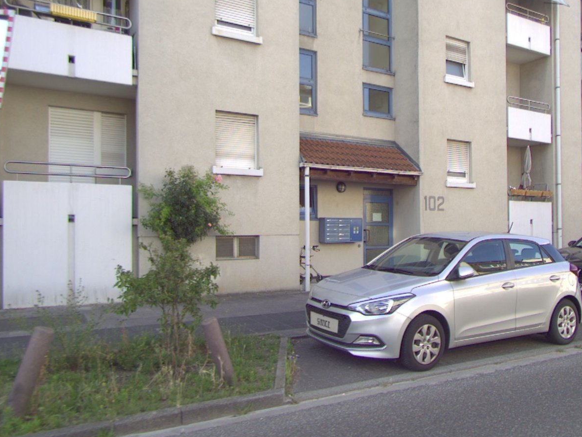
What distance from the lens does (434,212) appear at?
1300 cm

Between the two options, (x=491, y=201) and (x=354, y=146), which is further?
(x=491, y=201)

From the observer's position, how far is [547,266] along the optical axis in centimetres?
642

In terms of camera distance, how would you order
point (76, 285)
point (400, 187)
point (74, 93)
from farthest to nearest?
point (400, 187) > point (74, 93) > point (76, 285)

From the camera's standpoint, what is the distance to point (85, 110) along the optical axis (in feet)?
33.4

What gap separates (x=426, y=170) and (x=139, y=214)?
7.51 metres

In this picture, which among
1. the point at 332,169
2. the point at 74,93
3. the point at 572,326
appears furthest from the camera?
the point at 332,169

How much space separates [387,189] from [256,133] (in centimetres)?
473

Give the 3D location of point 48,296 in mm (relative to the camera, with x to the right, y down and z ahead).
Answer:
(-4207, 1306, 8584)

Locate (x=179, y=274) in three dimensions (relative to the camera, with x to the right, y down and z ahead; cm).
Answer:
(-123, 59, 537)

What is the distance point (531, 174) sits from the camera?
52.6 ft

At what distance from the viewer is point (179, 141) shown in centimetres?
972

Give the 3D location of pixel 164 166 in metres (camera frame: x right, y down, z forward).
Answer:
(-2.46, -0.97, 9.58)

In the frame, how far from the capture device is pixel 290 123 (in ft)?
35.8

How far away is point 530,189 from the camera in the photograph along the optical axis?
14.9 m

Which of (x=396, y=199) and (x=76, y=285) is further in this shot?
(x=396, y=199)

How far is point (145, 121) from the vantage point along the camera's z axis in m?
9.43

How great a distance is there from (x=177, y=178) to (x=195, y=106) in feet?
4.94

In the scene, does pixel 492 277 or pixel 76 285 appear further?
pixel 76 285

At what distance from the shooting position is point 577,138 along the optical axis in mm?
16319

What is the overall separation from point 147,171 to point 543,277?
23.1 ft

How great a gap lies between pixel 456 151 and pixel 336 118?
12.1 feet

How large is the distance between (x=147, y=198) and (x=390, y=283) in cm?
567
